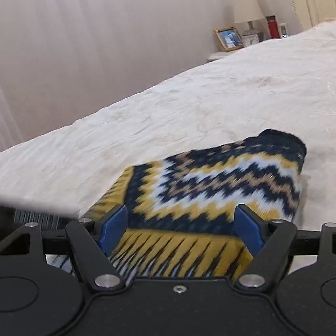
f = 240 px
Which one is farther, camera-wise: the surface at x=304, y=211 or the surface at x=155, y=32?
Between the surface at x=155, y=32 and the surface at x=304, y=211, the one that lies farther from the camera is the surface at x=155, y=32.
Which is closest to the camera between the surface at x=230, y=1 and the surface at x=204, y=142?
Of the surface at x=230, y=1 and the surface at x=204, y=142, the lower depth value goes to the surface at x=204, y=142.
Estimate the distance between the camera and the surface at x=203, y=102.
The surface at x=203, y=102 has a depth from the camera of 492 millimeters.
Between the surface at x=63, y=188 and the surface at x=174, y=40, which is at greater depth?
Checking the surface at x=63, y=188 against the surface at x=174, y=40, the farther from the camera turns out to be the surface at x=174, y=40.
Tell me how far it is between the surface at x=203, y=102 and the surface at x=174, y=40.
In the real scene, the surface at x=203, y=102 and the surface at x=174, y=40 are separated by 978 millimeters, point to point.
